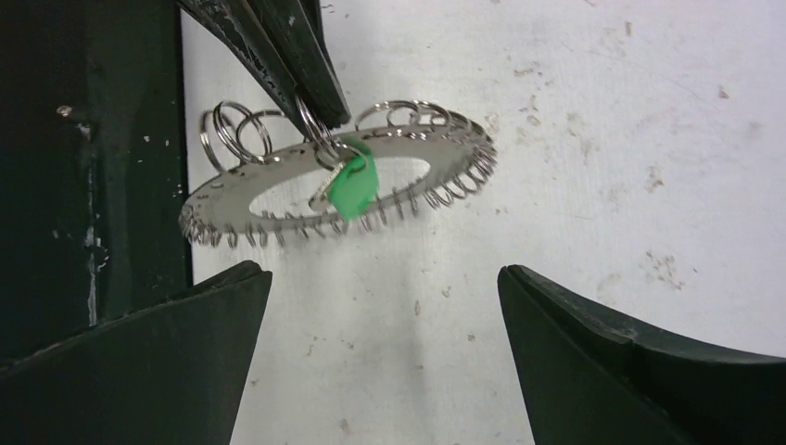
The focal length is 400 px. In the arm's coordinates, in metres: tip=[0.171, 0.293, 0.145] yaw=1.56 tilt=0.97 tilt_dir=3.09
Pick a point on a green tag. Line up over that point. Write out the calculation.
Green tag: pixel (356, 183)
Going straight down, the gripper lands at: (372, 266)
Offset right in the picture ≈ -0.010 m
Offset up in the picture ≈ 0.029 m
Picture right, in the arm's axes = (cos(yaw), sin(yaw)) = (cos(1.56), sin(1.56)) = (0.011, 1.000)
Picture up, in the arm's axes = (-sin(yaw), cos(yaw)) = (-1.000, 0.011)
Move = offset right × picture right + offset up × picture up = -0.010 × (0.011, 1.000) + 0.029 × (-1.000, 0.011) = (-0.029, -0.010) m
Target = tip + move = (0.171, 0.293) + (-0.029, -0.010) = (0.142, 0.283) m
Distance to move = √((-0.029)² + (-0.010)²) = 0.031 m
Lined up to begin with (within 0.02 m)? 0.031 ≥ 0.02, so no
